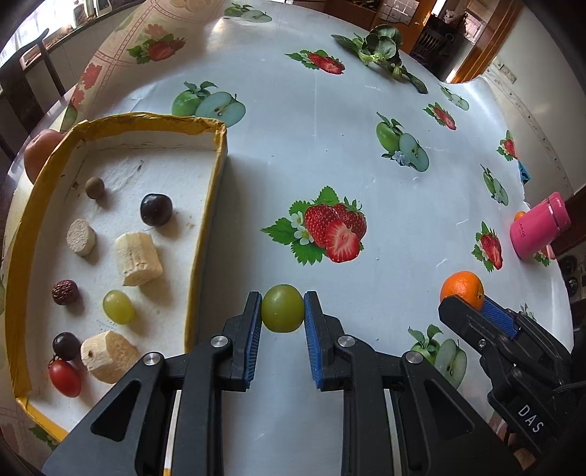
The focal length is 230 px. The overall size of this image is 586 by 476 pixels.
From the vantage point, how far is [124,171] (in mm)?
178

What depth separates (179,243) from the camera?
0.17 meters

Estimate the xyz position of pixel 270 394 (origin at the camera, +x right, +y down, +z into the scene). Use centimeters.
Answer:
(-0.8, 11.1, 13.5)

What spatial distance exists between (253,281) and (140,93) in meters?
0.28

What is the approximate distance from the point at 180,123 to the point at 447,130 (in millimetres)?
420

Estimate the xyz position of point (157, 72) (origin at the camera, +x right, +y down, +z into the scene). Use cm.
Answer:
(-17.5, -23.5, 21.3)

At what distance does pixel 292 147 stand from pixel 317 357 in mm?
201

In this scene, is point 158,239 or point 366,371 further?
point 158,239

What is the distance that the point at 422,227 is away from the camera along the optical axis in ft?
0.69

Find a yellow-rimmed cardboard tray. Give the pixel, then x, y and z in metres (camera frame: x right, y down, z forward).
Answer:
(205, 205), at (-0.048, -0.022, 0.136)

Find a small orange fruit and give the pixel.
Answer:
(519, 215)

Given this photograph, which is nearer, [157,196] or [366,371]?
[366,371]

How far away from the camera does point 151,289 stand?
0.484 ft

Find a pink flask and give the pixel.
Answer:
(538, 227)

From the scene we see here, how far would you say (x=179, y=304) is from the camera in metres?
0.15

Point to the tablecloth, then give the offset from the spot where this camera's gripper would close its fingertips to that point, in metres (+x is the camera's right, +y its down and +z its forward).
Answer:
[330, 147], offset (0.052, -0.137, 0.097)

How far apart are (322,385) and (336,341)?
0.02 metres

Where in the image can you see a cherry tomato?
(65,377)

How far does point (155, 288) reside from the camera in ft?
0.49

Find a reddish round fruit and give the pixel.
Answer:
(40, 154)

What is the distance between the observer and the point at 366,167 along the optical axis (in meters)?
0.23

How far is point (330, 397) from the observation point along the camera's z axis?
0.14m

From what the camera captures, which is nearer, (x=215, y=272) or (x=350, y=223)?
(x=215, y=272)
